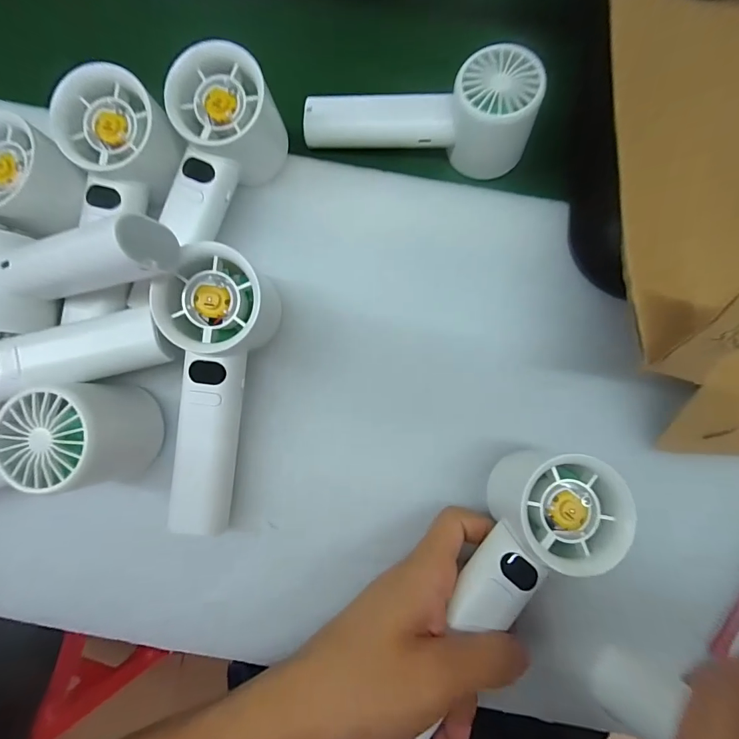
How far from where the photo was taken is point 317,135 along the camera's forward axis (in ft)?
0.901

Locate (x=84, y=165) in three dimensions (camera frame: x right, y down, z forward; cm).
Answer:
(-15.9, -11.4, 21.6)

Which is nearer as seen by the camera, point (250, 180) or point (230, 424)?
point (230, 424)

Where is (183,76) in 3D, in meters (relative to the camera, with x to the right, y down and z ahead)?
(-0.106, -0.167, 0.220)

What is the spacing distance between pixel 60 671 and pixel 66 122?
0.692 m

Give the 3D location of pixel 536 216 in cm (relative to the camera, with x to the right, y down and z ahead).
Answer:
(11.8, -10.8, 27.3)

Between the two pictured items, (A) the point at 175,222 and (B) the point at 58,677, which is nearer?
(A) the point at 175,222

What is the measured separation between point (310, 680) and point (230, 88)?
30.4 centimetres

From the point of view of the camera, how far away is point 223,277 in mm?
206

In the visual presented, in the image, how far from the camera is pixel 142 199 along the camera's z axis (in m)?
0.237

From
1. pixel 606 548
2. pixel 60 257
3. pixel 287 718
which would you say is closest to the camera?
pixel 287 718

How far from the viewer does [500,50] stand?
23.9 cm

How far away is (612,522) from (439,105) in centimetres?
27.1

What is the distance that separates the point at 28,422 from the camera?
192 millimetres

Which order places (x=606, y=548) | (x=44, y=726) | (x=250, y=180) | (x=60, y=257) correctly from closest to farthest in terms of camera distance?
(x=606, y=548) < (x=60, y=257) < (x=250, y=180) < (x=44, y=726)

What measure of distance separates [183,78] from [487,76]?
179mm

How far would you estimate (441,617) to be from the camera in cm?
18.4

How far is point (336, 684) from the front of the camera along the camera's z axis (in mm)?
165

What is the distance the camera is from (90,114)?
8.65 inches

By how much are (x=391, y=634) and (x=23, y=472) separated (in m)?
0.194

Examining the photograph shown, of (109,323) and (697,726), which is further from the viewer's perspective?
(109,323)

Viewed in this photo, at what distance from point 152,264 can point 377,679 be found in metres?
0.208

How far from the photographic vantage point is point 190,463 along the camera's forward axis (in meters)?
0.217
